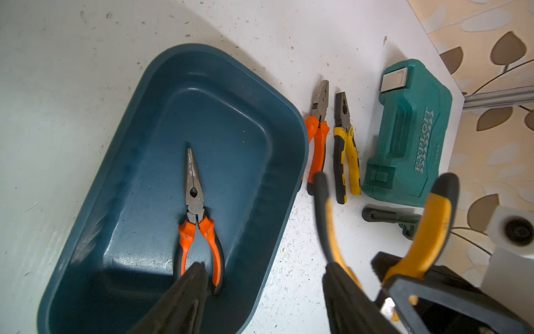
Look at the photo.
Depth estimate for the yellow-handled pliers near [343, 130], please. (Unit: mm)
About 304 mm
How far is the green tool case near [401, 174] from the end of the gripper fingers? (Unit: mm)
About 340 mm
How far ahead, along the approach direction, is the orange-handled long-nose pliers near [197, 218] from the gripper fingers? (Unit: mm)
About 99 mm
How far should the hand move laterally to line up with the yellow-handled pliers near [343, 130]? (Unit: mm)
Right by 126 mm
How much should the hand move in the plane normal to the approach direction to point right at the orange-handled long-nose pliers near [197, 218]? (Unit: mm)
Left by 77 mm, down by 55 mm
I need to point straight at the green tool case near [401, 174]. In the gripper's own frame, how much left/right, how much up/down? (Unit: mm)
Right by 241 mm, down by 75 mm
